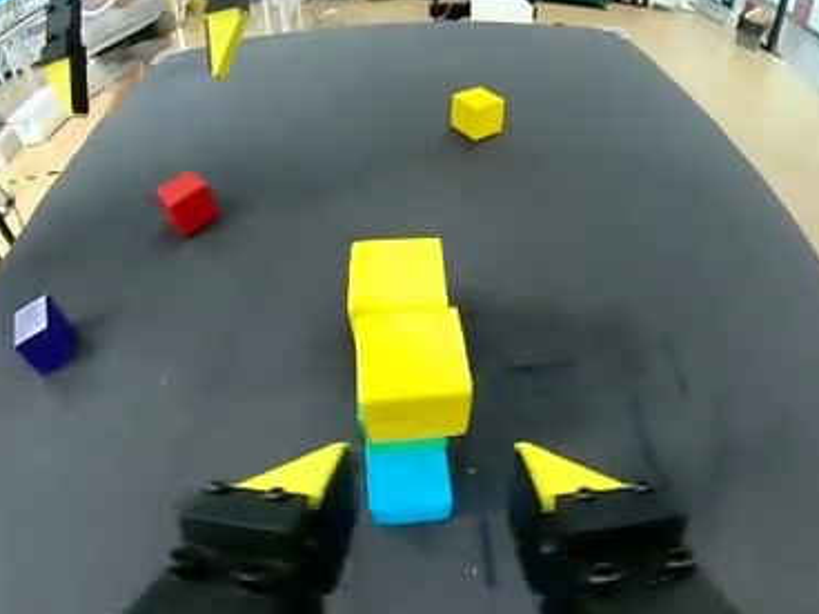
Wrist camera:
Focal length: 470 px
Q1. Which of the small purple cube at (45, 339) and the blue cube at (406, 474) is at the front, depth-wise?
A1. the blue cube

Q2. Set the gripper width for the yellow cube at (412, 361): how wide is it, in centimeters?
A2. 3.0 cm

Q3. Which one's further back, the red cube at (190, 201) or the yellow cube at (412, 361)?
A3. the red cube

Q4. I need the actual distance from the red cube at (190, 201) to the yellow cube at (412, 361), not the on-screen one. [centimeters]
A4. 23.2 cm

